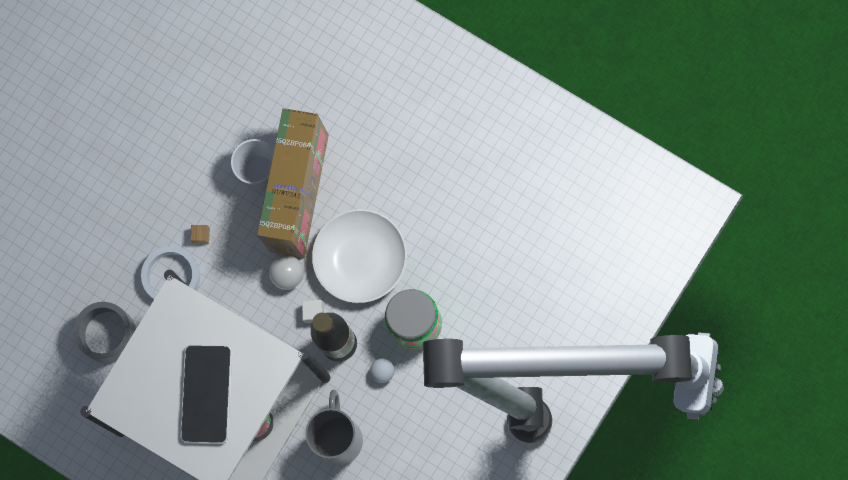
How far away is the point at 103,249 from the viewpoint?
435.7 cm

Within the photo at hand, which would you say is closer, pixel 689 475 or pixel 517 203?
pixel 517 203

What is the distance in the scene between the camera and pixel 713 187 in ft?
14.073

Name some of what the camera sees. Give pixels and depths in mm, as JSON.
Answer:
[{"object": "bowl", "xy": [359, 255], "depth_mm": 4314}, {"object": "bottle", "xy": [333, 336], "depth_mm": 4123}]

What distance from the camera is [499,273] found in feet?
14.085

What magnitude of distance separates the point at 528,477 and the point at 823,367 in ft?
3.399

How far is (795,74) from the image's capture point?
5.169 metres

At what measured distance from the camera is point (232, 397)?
13.162ft

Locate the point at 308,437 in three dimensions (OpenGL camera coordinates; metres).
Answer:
(-0.184, -0.315, -4.169)

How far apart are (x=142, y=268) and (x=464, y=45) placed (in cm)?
65.2

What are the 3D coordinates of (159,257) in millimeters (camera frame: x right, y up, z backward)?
(-439, -29, -4339)

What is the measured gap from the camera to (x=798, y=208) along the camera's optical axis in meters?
5.119

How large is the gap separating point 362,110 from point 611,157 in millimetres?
423

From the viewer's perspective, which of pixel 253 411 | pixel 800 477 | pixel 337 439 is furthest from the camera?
pixel 800 477

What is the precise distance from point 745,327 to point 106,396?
153.7 centimetres

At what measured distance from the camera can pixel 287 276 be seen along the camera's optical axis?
4267mm

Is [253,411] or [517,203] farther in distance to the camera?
[517,203]

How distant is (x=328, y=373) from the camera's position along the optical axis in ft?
14.003
